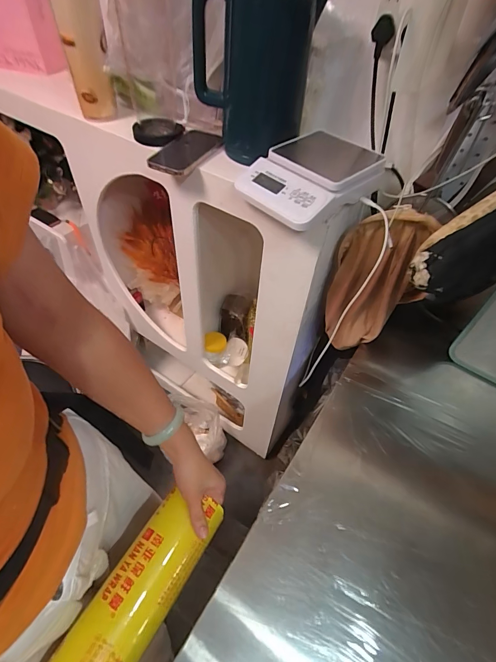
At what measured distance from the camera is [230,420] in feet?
4.44

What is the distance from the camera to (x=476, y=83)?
1.396 feet

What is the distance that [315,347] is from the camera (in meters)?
1.03

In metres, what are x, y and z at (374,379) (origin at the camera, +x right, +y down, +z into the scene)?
(0.232, 0.088, 0.644)

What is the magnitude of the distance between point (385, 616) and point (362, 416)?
0.29 meters

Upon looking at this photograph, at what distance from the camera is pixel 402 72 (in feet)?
1.78

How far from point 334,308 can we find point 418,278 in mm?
269

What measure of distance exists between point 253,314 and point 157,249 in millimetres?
365

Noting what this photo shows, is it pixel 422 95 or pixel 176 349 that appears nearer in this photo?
pixel 422 95

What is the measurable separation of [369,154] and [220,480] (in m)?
0.59

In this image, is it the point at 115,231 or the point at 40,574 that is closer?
the point at 40,574

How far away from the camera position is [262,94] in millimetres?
721

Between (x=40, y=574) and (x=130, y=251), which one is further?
(x=130, y=251)

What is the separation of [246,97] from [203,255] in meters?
0.40

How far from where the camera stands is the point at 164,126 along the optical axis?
71.4cm

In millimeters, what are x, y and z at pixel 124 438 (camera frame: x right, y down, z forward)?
(-203, 177, 577)

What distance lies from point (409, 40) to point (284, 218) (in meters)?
0.31

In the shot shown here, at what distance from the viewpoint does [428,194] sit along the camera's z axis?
553mm

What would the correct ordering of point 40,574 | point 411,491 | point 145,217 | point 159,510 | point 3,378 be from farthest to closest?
1. point 145,217
2. point 411,491
3. point 159,510
4. point 40,574
5. point 3,378

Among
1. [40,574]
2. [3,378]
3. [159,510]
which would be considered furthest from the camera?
[159,510]

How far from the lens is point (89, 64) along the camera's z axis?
2.228ft

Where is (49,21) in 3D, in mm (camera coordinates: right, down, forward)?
(-493, -767, 873)

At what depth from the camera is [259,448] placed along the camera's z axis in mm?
1340
